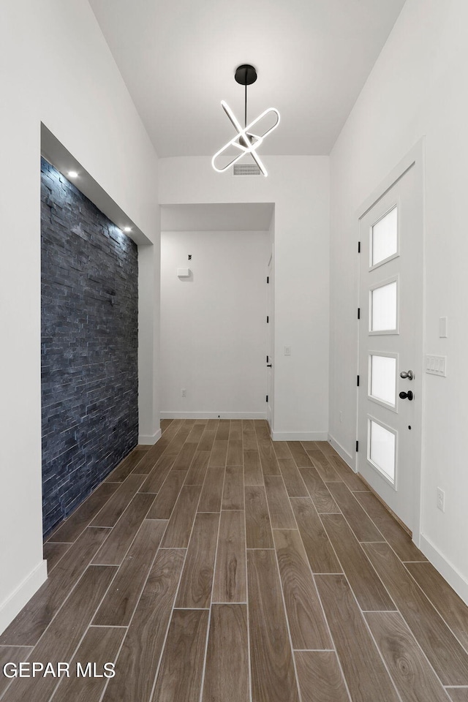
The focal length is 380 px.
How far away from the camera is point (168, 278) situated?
18.5 ft

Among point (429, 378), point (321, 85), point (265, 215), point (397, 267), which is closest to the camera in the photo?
point (429, 378)

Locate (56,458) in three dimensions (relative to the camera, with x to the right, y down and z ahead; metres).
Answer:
(-1.07, 0.65, 2.31)

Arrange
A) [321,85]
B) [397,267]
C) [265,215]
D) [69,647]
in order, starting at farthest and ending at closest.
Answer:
[265,215]
[321,85]
[397,267]
[69,647]

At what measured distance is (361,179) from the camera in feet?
10.5

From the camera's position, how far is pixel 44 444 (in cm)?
215

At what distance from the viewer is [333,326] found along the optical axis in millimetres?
4188

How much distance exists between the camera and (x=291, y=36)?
2609 millimetres

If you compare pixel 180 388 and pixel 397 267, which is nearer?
pixel 397 267

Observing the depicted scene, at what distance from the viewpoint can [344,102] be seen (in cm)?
336

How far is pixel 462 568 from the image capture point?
1.67 m

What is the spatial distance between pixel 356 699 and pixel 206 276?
501 cm

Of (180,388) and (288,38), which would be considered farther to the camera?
(180,388)

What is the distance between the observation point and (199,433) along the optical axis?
15.5 ft

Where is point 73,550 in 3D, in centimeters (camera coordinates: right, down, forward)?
(-86, 107, 204)

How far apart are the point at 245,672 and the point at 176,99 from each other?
12.7 ft

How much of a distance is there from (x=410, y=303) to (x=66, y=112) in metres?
2.20

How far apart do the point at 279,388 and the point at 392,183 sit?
2.49m

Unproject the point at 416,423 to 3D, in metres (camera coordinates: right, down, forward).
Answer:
(1.02, 0.41, 2.14)

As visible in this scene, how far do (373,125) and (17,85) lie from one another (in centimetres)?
244

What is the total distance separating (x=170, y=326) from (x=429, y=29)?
4.33 meters

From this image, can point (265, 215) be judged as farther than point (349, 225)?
Yes

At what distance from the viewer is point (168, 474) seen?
326 centimetres
